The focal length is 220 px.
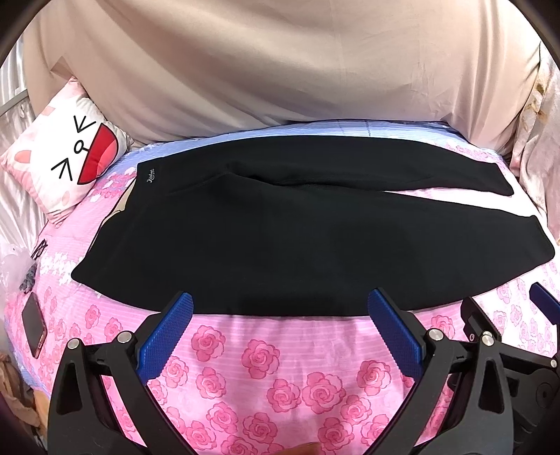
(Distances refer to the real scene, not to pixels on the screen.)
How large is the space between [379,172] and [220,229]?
0.882 feet

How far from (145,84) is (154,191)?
0.289 metres

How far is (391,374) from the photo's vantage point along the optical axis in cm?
14.6

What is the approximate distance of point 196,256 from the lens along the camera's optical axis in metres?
0.252

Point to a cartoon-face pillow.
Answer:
[66, 158]

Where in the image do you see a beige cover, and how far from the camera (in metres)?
[280, 70], 0.334 metres

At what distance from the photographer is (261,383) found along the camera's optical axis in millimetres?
158

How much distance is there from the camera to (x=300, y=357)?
0.567ft

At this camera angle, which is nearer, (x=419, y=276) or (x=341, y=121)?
(x=419, y=276)

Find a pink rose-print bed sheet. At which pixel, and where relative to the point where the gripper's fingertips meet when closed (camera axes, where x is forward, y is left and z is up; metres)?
[280, 367], offset (0.037, -0.002, -0.094)

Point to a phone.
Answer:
(33, 329)

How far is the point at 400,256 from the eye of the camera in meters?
0.225

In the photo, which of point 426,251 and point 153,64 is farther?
point 153,64

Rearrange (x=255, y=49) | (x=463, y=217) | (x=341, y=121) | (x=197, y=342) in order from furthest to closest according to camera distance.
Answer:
(x=341, y=121), (x=255, y=49), (x=463, y=217), (x=197, y=342)

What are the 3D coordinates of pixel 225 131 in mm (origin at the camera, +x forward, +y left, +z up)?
(513, 138, 253)

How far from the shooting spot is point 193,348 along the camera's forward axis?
0.184m

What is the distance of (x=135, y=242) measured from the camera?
275 millimetres

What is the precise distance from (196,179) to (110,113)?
448 millimetres

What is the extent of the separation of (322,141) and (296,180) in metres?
0.129

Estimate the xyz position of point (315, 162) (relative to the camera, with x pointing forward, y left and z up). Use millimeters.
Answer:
(344, -61, 108)

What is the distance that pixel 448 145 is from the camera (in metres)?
0.412
